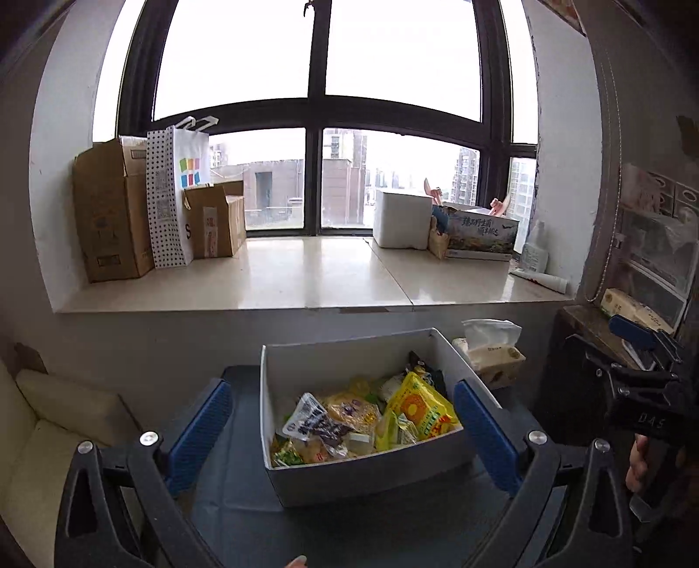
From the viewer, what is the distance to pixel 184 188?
609 mm

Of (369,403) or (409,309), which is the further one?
(409,309)

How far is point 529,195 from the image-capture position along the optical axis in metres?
0.749

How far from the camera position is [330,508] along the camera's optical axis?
0.270m

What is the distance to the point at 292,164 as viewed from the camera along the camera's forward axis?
0.858 metres

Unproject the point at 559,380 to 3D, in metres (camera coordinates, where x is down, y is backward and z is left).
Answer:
(0.292, -0.741, -0.810)

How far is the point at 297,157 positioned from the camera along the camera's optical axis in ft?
2.778

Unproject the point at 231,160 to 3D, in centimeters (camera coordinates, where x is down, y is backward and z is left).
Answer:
(-51.9, -81.5, 41.3)

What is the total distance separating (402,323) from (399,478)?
298mm

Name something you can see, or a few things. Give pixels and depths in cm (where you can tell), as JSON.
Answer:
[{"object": "cream sofa", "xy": [53, 420]}, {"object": "yellow packet", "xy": [420, 411], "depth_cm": 34.5}, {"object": "white box", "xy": [350, 350], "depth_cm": 41.9}]

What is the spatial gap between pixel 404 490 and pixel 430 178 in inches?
40.32

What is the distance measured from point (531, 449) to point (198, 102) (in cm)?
118.2

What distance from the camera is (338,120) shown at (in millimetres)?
774

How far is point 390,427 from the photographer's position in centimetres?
29.9

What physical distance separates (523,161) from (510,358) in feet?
2.663

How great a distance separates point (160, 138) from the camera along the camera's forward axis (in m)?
0.478

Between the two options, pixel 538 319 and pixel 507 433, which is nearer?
pixel 507 433

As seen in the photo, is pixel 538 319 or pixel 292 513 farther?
pixel 538 319
